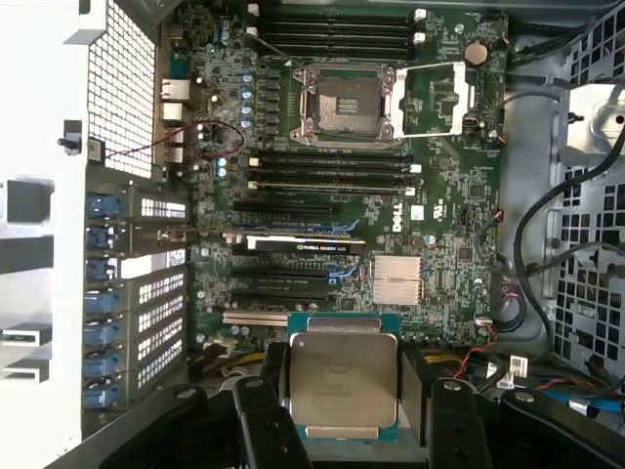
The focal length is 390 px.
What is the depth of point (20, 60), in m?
0.380
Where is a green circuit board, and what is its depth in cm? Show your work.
Position in the image: (333, 190)
Edges: (186, 174), (498, 183)
Size in the image = √((498 - 186)² + (183 - 174)²) = 312 px
Actual size ≈ 28.9 cm
Distance = focal length × actual size / size in the image = 390 × 28.9 / 312 = 36.1 cm
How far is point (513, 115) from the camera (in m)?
0.367
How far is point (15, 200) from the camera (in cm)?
35.0
